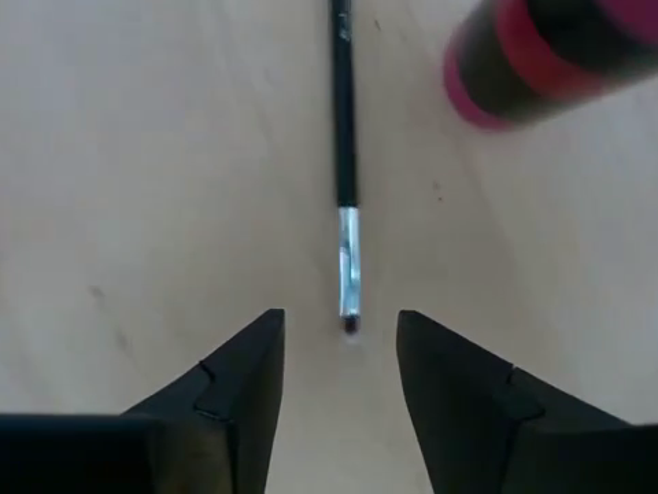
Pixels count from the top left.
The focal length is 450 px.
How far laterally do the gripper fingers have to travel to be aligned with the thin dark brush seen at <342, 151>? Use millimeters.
Right 2 mm.
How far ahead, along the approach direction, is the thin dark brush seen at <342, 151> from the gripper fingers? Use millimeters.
30 mm.
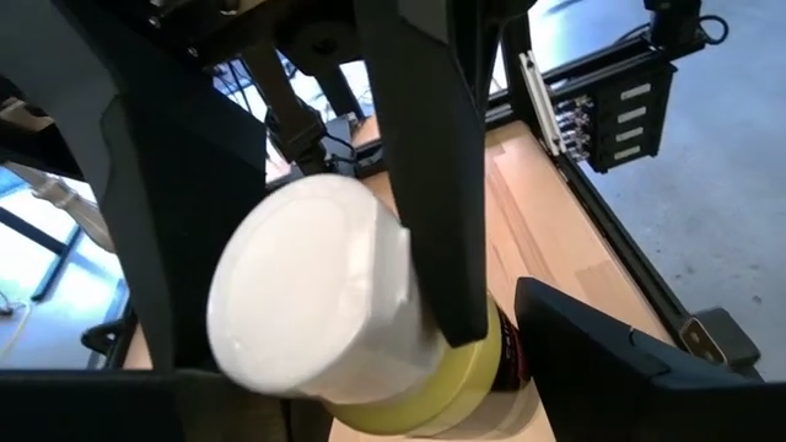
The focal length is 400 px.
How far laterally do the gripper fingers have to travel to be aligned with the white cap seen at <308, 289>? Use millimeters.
Left 22 mm.
